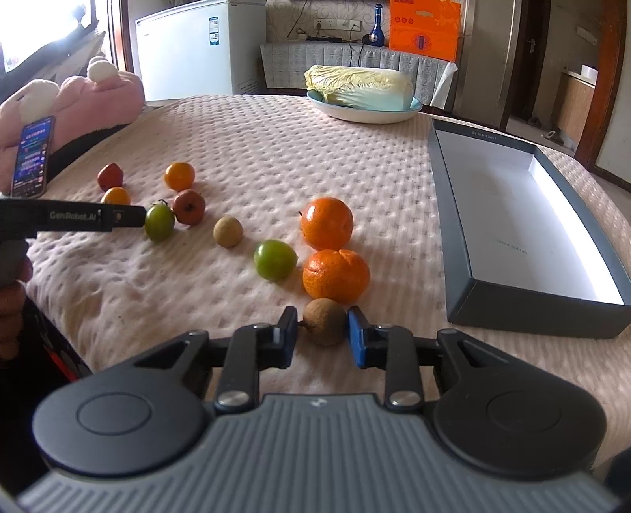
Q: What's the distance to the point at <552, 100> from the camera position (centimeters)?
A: 225.6 cm
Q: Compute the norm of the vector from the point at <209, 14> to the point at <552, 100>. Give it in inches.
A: 137.6 in
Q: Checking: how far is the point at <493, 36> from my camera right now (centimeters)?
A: 136.5 cm
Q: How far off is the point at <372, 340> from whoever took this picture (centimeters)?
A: 9.8 cm
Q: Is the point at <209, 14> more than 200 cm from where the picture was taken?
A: no
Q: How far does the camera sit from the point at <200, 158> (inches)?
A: 13.4 in
